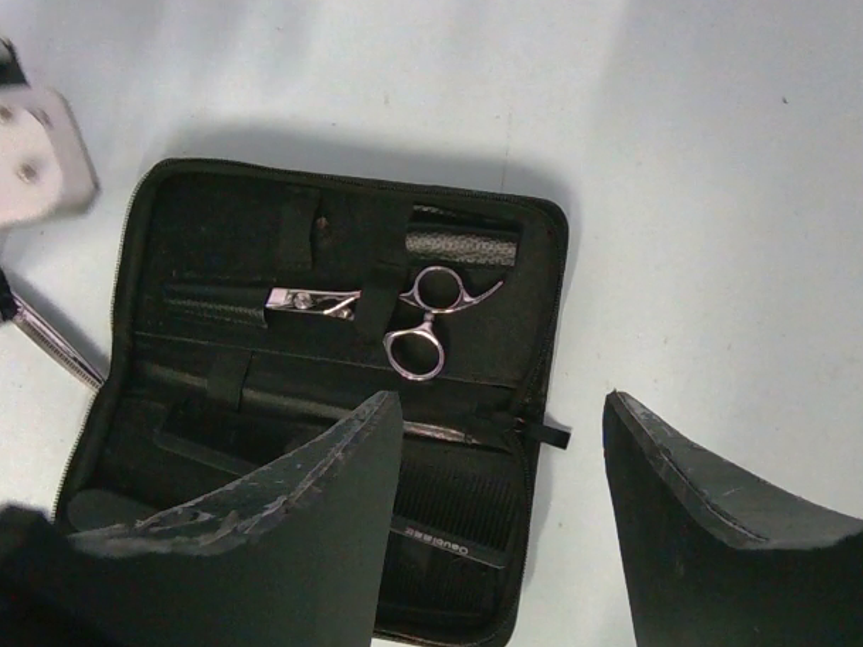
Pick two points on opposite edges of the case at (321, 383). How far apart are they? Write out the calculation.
Actual size ≈ 23.2 cm
Edge pixels: (113, 332), (565, 443)
Apparent size = sqrt((565 - 113)^2 + (443 - 332)^2) = 465 px
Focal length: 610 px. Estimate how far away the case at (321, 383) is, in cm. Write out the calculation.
Distance = focal length * actual size / apparent size = 610 * 23.2 / 465 = 30.4 cm
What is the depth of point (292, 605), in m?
0.073
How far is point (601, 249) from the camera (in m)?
0.302
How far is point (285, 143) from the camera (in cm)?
31.7
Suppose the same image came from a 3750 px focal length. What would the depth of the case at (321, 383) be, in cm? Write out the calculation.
Distance = focal length * actual size / apparent size = 3750 * 23.2 / 465 = 187.1 cm
